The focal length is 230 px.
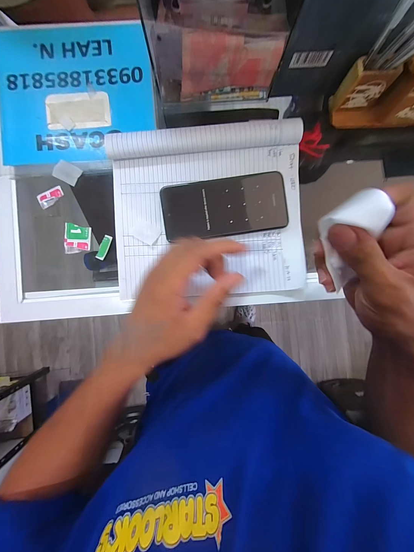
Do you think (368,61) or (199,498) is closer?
(199,498)

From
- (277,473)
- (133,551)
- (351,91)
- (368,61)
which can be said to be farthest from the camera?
(351,91)

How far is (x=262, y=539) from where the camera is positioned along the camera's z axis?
0.446 ft

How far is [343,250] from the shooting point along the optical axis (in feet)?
0.570

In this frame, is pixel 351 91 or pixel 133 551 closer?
pixel 133 551

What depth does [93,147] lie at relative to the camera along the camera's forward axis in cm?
31.3

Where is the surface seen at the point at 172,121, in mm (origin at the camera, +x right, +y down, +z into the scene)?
(-51, -233, 336)

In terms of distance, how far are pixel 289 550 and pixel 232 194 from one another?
0.316m

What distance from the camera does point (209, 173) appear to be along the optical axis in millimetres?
305

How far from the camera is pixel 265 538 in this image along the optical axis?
13.6 cm

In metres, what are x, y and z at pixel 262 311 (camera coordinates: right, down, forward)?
(0.349, 0.218, 1.406)

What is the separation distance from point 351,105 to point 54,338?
1.655 meters

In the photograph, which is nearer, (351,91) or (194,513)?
(194,513)

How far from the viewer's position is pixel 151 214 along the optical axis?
302 mm

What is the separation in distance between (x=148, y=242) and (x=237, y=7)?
256mm

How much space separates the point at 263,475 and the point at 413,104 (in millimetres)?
442

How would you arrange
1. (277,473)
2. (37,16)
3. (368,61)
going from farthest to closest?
(37,16) → (368,61) → (277,473)

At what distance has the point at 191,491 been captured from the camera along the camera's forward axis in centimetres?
15.8

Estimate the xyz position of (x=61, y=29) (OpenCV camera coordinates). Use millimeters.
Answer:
(-202, -343, 310)

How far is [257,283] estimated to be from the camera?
30.5 cm

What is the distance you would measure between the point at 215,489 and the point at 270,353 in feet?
0.733

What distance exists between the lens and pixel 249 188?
0.973ft

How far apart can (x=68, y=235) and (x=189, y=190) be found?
178 millimetres
